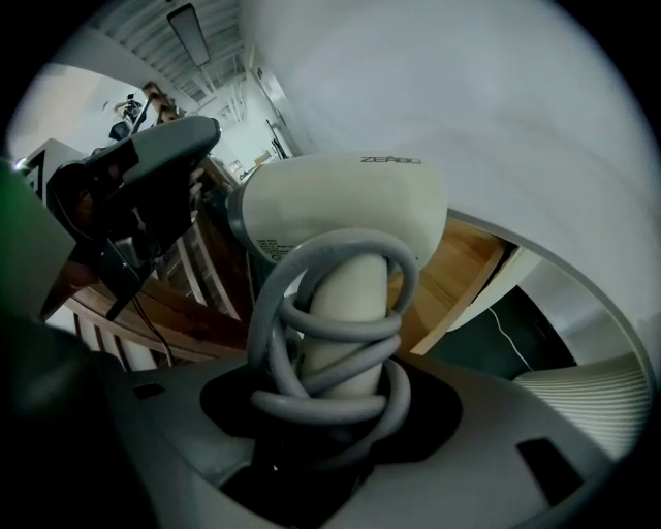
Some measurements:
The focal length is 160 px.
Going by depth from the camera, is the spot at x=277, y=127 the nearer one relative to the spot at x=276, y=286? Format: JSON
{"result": false}
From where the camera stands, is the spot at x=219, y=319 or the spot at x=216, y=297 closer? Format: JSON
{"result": "spot at x=219, y=319"}
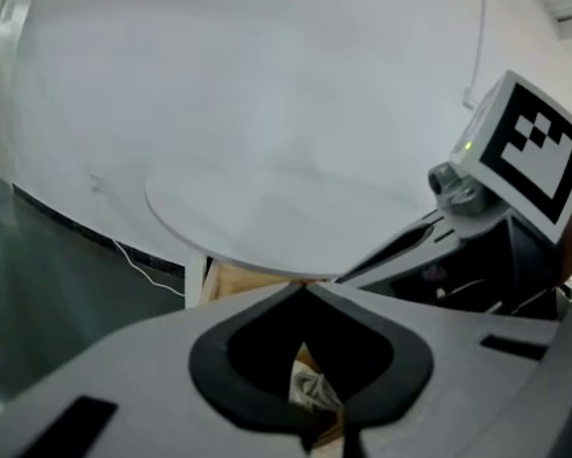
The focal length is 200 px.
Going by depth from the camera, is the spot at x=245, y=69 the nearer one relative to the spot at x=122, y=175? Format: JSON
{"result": true}
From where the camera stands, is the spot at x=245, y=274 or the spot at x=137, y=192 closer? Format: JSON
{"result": "spot at x=245, y=274"}
